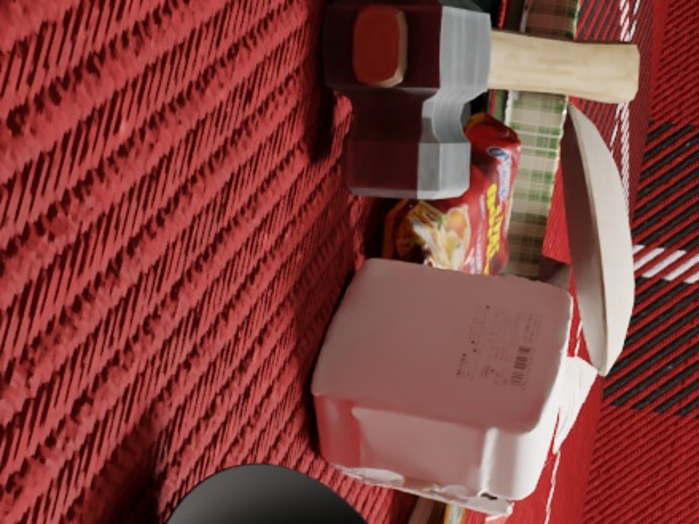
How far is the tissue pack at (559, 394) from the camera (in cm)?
110.6
